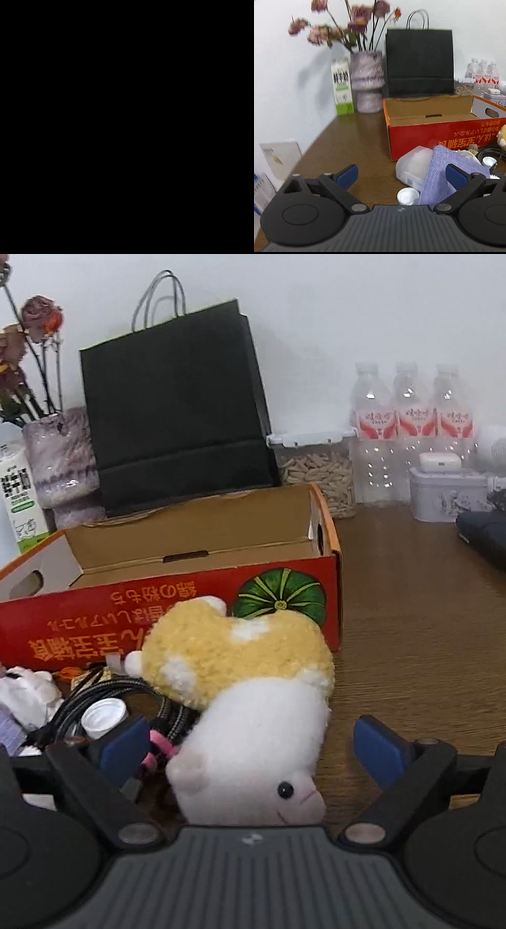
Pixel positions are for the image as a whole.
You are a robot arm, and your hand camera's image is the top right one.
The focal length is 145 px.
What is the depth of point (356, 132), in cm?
39.7
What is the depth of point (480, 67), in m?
0.587
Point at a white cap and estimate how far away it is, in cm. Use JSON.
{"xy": [408, 195], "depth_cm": 18.1}
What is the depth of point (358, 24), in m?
0.339
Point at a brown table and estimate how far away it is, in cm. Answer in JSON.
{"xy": [356, 139], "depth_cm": 35.4}
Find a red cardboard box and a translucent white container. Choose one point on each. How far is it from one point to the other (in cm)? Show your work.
Red cardboard box: pixel (442, 134), depth ≈ 25.2 cm
Translucent white container: pixel (413, 166), depth ≈ 19.0 cm
Difference across the image ≈ 7.1 cm
Depth difference = 25.2 − 19.0 = 6.2 cm
Straight-line distance = √(difference across the image² + depth difference²) = √(7.1² + 6.2²) = 9.4 cm
